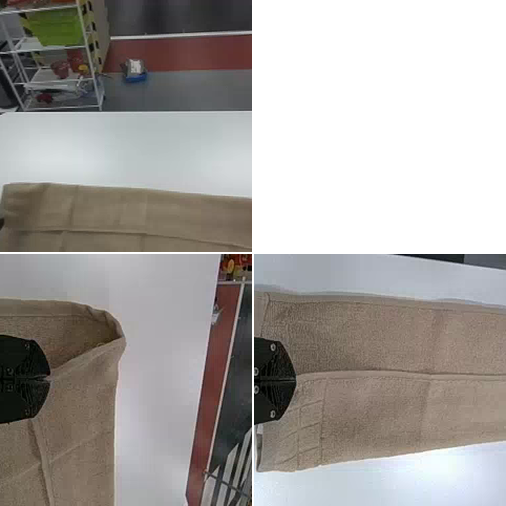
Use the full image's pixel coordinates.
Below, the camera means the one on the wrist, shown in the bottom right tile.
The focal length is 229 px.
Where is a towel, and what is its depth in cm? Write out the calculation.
Pixel: (382, 411)
Edge pixels: (420, 301), (420, 450)
Span in the image = 450 - 301 = 149 px
Physical span: about 21.5 cm
Distance from the camera = focal length * physical span / span in the image = 229 * 21.5 / 149 = 33.0 cm
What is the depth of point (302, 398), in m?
0.265
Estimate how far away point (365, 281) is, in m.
0.263
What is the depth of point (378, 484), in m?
0.338
